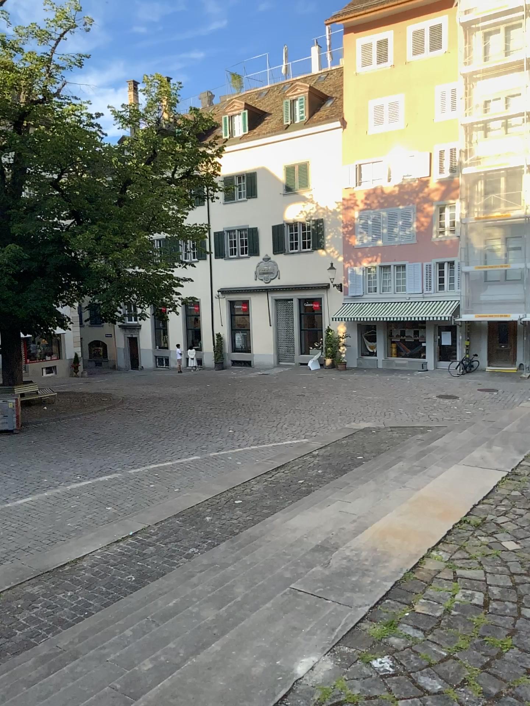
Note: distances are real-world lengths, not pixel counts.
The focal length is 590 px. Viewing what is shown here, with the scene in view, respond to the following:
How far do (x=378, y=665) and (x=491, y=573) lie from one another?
868 mm

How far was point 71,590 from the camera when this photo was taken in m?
4.77

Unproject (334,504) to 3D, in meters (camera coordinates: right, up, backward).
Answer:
(0.52, -1.18, -4.34)

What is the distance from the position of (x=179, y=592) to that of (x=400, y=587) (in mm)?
1467

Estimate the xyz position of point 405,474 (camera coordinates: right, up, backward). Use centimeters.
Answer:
(106, -96, -438)

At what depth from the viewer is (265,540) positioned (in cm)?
390

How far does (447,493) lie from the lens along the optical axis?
3404 mm

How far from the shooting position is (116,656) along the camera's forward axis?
2.49 m

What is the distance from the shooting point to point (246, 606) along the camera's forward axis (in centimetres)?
250

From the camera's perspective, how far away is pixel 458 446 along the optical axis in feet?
14.9

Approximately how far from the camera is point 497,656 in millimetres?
1988

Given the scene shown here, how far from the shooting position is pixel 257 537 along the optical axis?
4.19 meters

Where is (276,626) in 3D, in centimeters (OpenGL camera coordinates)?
(5, -104, -217)

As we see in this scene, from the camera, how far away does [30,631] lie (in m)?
3.89
